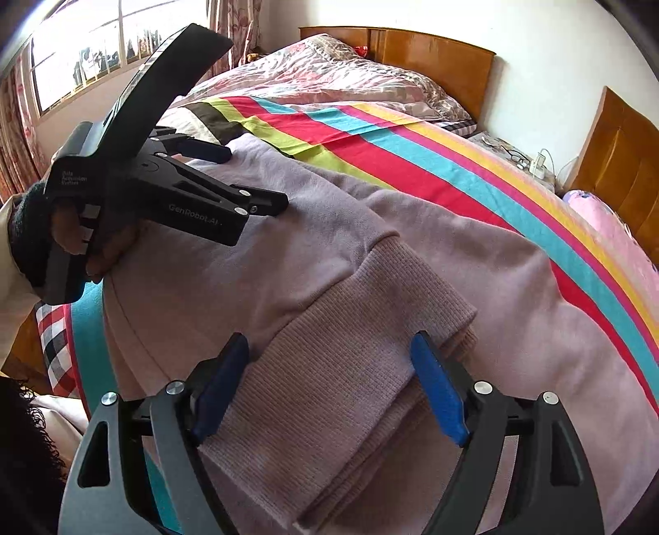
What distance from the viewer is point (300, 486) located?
0.073 metres

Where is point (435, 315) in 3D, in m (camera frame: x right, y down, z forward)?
(0.050, 0.020, 0.113)

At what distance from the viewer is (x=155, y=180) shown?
0.097m

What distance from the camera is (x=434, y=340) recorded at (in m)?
0.109

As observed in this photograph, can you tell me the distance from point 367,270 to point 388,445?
8.7 cm

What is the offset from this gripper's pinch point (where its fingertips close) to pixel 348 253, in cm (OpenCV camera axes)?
(0.8, -4.7, 0.9)

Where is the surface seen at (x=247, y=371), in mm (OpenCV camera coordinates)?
(-37, 43, 101)

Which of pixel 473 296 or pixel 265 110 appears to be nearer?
pixel 473 296

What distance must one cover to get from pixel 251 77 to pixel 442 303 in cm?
163.9

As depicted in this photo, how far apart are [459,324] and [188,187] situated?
152mm

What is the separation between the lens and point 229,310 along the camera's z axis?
12.6cm

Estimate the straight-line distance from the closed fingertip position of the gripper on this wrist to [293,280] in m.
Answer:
0.039

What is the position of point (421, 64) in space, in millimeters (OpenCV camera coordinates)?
(534, -1235, 1056)

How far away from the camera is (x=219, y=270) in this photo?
141 mm

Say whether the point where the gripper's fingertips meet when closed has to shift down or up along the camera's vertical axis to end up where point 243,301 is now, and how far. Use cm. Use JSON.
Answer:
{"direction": "up", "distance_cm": 2.1}

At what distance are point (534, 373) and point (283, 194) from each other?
207 millimetres

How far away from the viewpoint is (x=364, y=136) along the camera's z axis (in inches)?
12.49

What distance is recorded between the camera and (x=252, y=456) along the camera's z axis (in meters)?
0.079

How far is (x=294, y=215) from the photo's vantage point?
0.166 meters

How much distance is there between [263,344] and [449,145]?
38.0 cm

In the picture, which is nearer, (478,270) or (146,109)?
(146,109)

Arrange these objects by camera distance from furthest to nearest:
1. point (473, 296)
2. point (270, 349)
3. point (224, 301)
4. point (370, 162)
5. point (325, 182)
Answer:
point (370, 162) → point (325, 182) → point (473, 296) → point (224, 301) → point (270, 349)

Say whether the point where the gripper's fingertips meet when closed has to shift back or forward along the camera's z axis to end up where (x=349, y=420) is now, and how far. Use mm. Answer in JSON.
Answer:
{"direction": "back", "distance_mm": 38}

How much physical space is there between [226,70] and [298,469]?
94.40 inches

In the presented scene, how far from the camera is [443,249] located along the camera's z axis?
0.176 m

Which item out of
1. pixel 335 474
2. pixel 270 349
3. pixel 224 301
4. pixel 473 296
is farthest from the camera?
pixel 473 296
